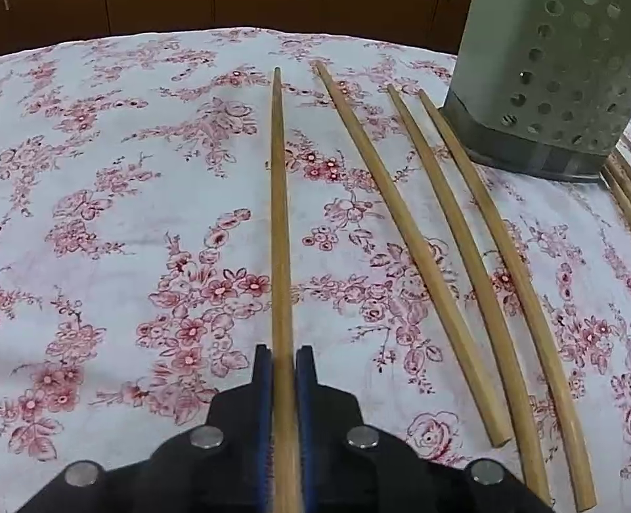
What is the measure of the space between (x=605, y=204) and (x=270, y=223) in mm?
228

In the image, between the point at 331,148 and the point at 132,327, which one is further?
the point at 331,148

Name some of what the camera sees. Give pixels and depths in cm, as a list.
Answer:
- green perforated holder [555, 63]: 17.1 cm
- floral tablecloth [21, 261]: 14.0 cm

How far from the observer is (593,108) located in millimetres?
190

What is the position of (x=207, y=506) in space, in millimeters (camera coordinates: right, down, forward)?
(-19, 46, 63)

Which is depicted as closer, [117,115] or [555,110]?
[555,110]

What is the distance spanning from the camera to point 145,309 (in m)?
0.14

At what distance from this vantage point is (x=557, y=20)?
151mm

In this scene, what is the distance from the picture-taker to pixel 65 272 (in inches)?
5.52

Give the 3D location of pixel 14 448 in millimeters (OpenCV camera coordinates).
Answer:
(-97, 63, 93)

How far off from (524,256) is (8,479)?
9.13 inches

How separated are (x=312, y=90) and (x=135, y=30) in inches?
50.53

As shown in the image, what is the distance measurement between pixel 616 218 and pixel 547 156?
0.227ft

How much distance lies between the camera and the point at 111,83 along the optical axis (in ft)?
0.79

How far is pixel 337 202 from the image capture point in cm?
18.5

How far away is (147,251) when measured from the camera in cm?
15.3

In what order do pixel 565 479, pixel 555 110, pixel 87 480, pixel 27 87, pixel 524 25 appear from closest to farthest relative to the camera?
pixel 87 480, pixel 565 479, pixel 524 25, pixel 555 110, pixel 27 87

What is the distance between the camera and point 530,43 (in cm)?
16.6
